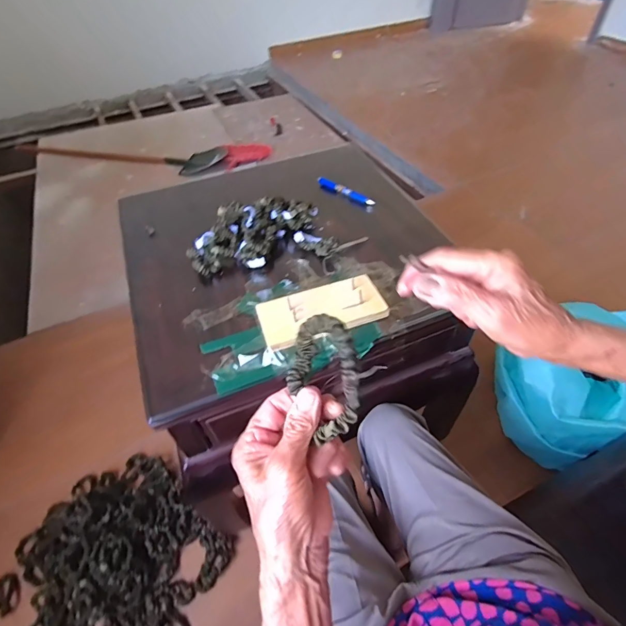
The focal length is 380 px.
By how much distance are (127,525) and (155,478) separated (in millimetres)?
140

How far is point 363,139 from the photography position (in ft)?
8.096

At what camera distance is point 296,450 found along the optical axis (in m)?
0.258

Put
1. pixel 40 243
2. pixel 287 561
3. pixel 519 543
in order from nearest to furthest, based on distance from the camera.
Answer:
pixel 287 561
pixel 519 543
pixel 40 243

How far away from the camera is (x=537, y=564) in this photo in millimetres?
434

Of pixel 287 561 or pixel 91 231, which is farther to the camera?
pixel 91 231

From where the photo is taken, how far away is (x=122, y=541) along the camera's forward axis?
0.882m

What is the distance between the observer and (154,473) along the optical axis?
1075 millimetres

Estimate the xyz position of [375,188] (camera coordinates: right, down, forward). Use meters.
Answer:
(0.137, -0.272, 0.832)

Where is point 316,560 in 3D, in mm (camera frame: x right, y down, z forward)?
(2, 166, 256)

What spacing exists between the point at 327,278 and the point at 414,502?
1.208ft

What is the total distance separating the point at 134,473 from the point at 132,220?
71.6 cm

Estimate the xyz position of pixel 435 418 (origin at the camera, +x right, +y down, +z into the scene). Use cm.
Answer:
(30.3, 26.0, 93.7)

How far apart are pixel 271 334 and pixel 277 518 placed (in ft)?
1.059

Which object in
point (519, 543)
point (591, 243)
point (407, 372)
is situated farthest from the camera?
point (591, 243)

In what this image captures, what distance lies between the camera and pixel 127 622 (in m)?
0.834

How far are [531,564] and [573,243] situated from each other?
171.0cm

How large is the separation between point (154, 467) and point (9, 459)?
18.30 inches

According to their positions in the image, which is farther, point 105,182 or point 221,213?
point 105,182

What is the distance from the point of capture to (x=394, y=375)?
0.677 meters

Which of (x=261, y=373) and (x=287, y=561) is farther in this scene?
(x=261, y=373)

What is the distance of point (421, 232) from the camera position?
2.334 ft

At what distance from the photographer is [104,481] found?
1.032 metres
